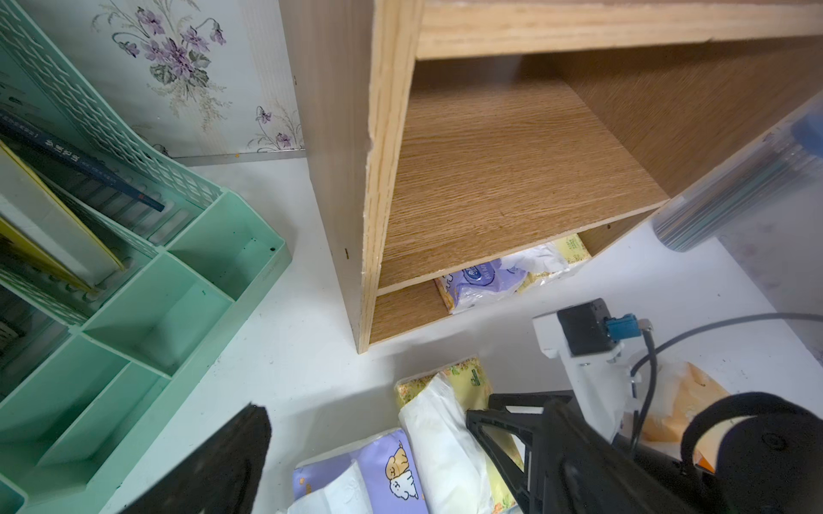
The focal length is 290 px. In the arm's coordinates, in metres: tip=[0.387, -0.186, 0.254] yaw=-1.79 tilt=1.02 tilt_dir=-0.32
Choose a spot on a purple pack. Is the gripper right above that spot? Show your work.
Purple pack: pixel (381, 454)
Spot straight below the gripper: (370, 431)
Error right in the image ≈ 0.008 m
Error up in the image ≈ -0.017 m
Image right, in the arm's axes = (cos(yaw), sin(yaw)) = (cos(-1.79), sin(-1.79)) = (-0.217, -0.976)
Image up, in the arm's axes = (-sin(yaw), cos(yaw)) = (0.976, -0.217)
Move = error right × image right + error up × image up = 0.008 × (-0.217, -0.976) + (-0.017) × (0.976, -0.217) = (-0.018, -0.004) m
Target = tip + move = (0.387, -0.186) + (-0.018, -0.004) = (0.369, -0.190) m
Distance to move = √((-0.018)² + (-0.004)²) = 0.018 m
Lined up (within 0.02 m)? 0.018 < 0.02, so yes
